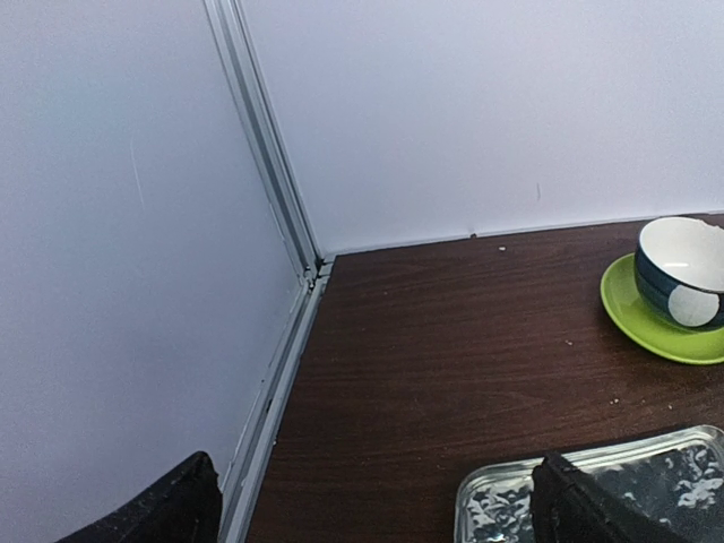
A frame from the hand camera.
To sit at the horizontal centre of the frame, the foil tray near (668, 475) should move left.
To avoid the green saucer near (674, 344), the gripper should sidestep left.
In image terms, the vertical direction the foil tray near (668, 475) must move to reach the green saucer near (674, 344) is up.
